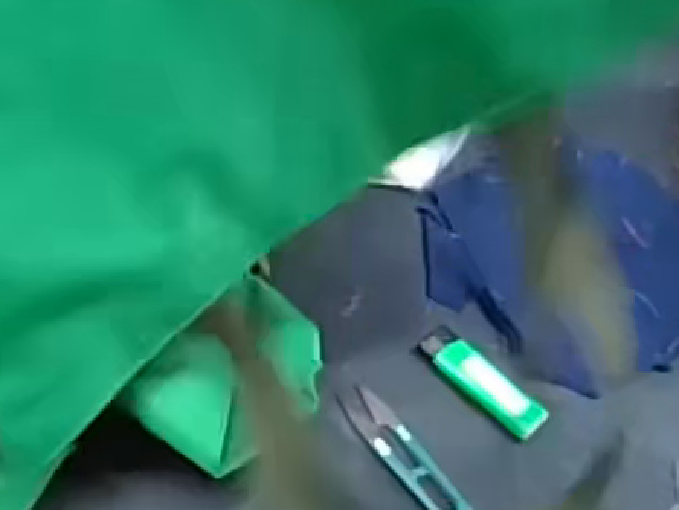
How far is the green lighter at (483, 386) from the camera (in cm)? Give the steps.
Edges: (428, 336), (538, 432)
Physical size: about 8.5 cm
Size in pixels = sqrt((538 - 428)^2 + (432 - 336)^2) = 146 px
Focal length: about 1040 px
Depth = focal length * physical size / size in pixels = 1040 * 8.5 / 146 = 60.5 cm
